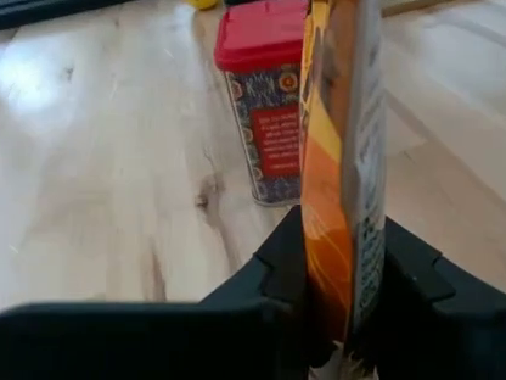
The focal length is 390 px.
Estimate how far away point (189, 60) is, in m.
0.35
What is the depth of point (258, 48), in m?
0.15
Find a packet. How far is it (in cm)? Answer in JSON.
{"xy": [342, 91], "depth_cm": 6.0}
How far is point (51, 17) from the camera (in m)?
0.52
